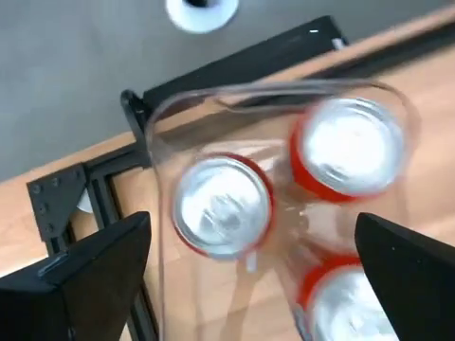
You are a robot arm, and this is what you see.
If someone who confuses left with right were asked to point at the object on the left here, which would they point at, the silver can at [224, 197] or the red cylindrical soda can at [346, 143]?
the red cylindrical soda can
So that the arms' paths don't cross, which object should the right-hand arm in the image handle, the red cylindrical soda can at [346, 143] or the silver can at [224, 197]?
the red cylindrical soda can
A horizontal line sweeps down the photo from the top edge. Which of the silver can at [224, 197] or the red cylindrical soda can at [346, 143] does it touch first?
the red cylindrical soda can
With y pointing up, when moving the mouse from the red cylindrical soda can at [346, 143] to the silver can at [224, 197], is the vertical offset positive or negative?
negative
